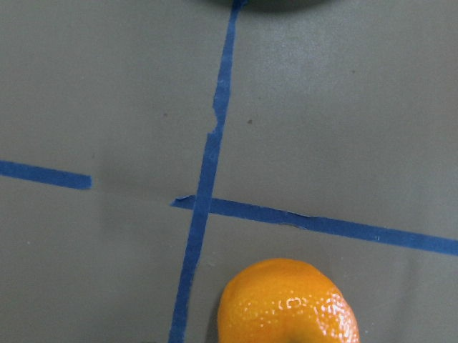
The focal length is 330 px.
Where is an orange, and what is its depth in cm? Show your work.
Position in the image: (288, 303)
Opposite edges: (220, 300), (345, 300)
Apparent size = 345 - 220 = 125 px
True size ≈ 6.6 cm
Distance from the camera = focal length × true size / apparent size = 330 × 6.6 / 125 = 17.4 cm
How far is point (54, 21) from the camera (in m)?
0.218
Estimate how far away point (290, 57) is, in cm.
21.7
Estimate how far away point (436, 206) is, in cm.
21.3
